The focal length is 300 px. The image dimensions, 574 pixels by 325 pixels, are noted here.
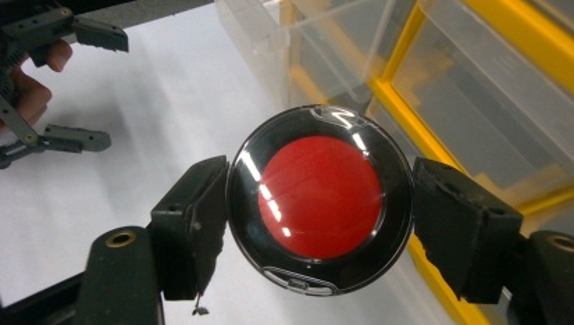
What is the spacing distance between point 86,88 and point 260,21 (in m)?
0.317

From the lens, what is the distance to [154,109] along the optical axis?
352 millimetres

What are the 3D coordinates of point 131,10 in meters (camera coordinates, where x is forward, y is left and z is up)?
(1.254, 0.650, 0.636)

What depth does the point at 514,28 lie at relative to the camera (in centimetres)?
12.9

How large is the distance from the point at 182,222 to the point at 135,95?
1.134 feet

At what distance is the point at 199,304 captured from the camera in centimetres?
26.2

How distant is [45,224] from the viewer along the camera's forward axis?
289mm

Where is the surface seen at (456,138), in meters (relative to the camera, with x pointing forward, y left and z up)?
(0.187, -0.106, 0.015)

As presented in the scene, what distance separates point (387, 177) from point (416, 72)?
0.459 ft

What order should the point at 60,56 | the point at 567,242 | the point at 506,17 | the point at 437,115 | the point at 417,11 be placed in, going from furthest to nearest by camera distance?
the point at 60,56, the point at 437,115, the point at 417,11, the point at 506,17, the point at 567,242

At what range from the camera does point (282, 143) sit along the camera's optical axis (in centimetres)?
8.6

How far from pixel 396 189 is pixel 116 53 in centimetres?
41.9

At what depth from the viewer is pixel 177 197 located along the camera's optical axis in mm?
72

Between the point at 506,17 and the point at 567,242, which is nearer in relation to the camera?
the point at 567,242

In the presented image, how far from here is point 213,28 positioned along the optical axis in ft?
1.348

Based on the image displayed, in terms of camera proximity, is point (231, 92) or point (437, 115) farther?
point (231, 92)

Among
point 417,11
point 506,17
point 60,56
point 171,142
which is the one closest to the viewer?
point 506,17

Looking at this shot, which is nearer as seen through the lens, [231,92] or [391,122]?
[391,122]

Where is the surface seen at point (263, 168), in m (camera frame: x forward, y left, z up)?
(0.084, 0.007, -0.002)

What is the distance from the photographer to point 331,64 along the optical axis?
180mm

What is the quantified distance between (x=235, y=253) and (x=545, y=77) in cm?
25.4

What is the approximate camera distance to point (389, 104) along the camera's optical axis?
22.3 cm

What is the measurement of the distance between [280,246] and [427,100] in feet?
0.530
